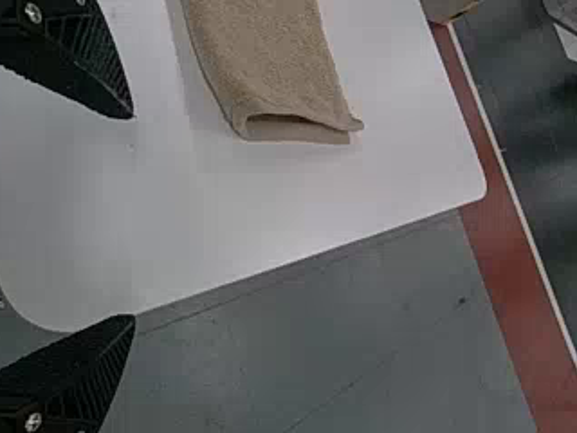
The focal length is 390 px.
(1) Distance of the spot at (381, 399) from camera < 20 inches? Answer yes or no.
Solution: no
(2) Compute the norm of the vector from the spot at (26, 284) to the spot at (440, 278). Round it. Answer in a sentence.
Solution: Between the spot at (26, 284) and the spot at (440, 278), the distance is 77 inches.
(3) The spot at (440, 278) or the spot at (195, 377), farther from camera? Answer in a sentence.
Solution: Between the spot at (440, 278) and the spot at (195, 377), the greater distance from the camera belongs to the spot at (440, 278).
(4) How far back from the lens is the spot at (485, 217)? Round it. Tell me briefly.
Solution: The depth of the spot at (485, 217) is 95 inches.
